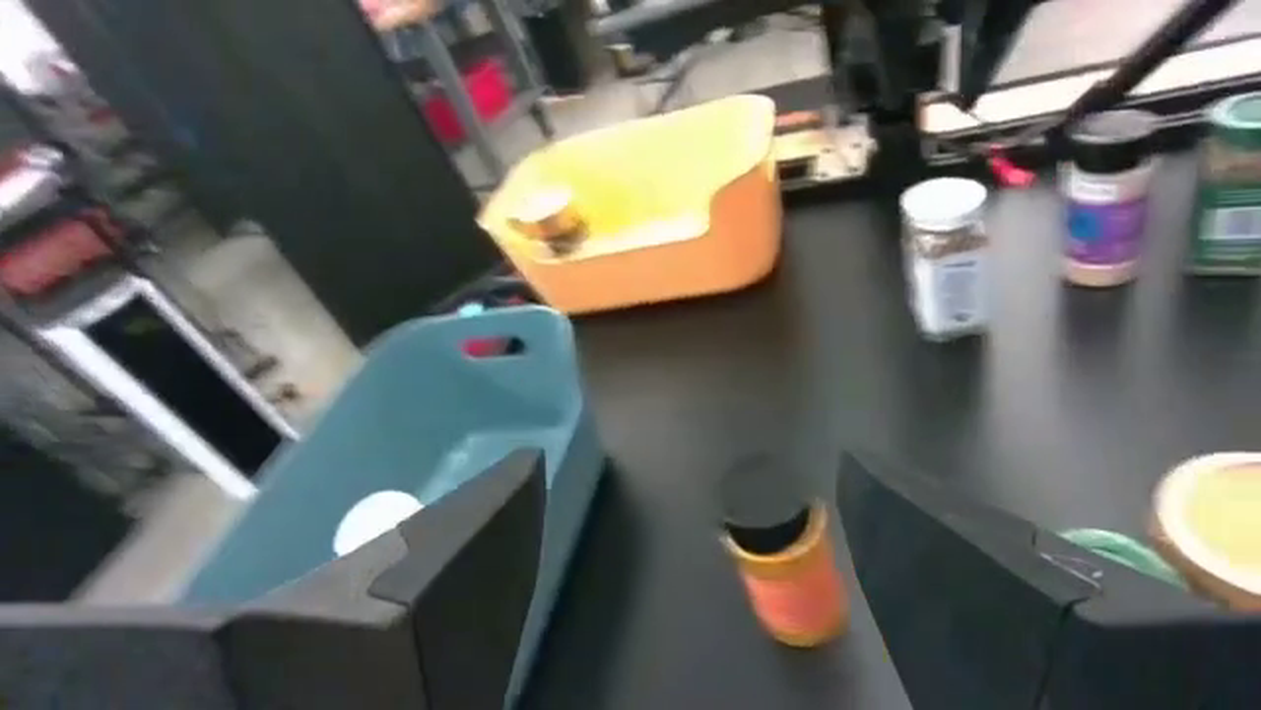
How far apart are the black lid at (763,496) and the green-lidded jar at (1228,194) in real space, point to point, in centimeters?

about 36.2 centimetres

Please work out how wide the black lid at (763,496) is. Report lengths in centimeters.

about 3.7 centimetres

The green-lidded jar at (1228,194) or the black lid at (763,496), farther from camera?

the green-lidded jar

